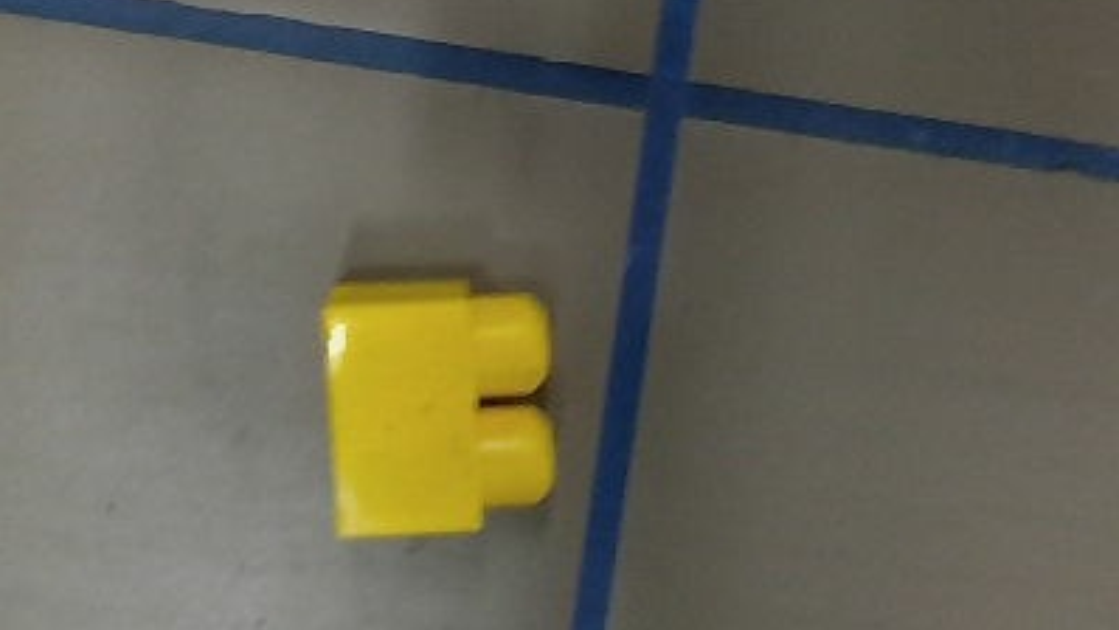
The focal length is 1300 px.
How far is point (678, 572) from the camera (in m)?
0.378
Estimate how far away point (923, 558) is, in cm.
38.4
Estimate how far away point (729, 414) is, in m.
0.373
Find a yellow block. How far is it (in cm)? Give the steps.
Position in the image: (423, 352)
Edges: (435, 283), (442, 533)
Size in pixels = √((442 - 435)² + (533 - 283)²) = 250 px
Real size ≈ 6.4 cm
Distance from the camera = focal length × real size / size in pixels = 1300 × 6.4 / 250 = 33.3 cm
